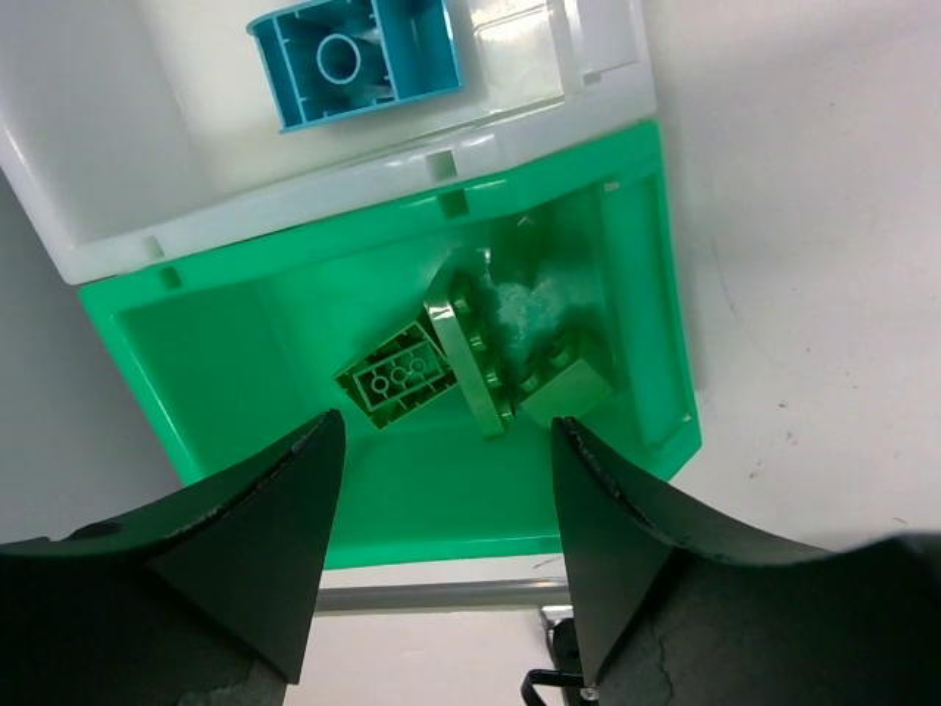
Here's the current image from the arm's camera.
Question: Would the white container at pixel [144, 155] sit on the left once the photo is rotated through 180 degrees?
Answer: No.

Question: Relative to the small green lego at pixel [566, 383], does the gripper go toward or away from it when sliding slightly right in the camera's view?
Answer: Toward.

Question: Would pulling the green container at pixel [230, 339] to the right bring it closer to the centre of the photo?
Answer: Yes.

